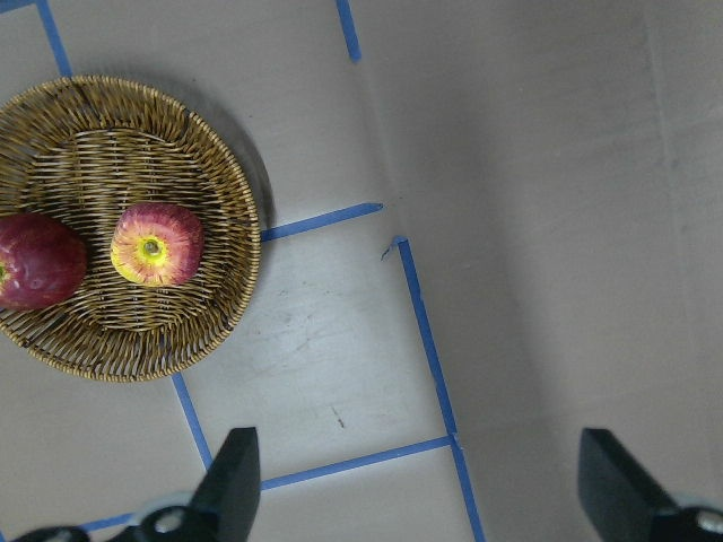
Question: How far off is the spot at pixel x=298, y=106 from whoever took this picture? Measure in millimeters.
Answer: 442

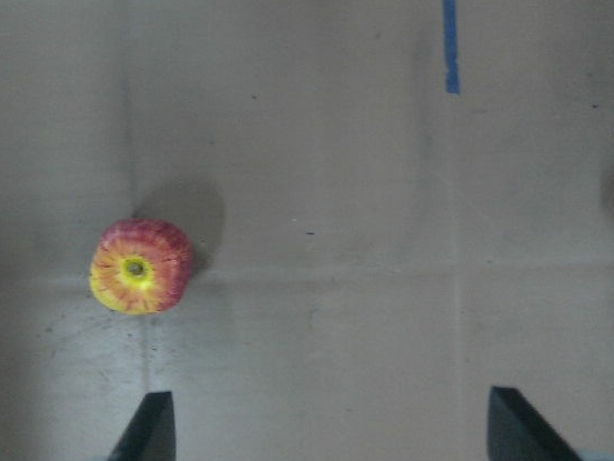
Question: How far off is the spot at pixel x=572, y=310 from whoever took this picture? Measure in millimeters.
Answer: 362

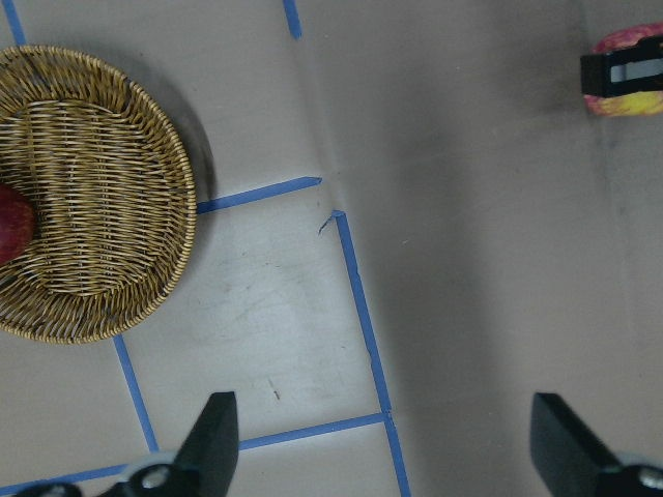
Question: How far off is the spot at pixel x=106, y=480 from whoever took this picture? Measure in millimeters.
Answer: 492

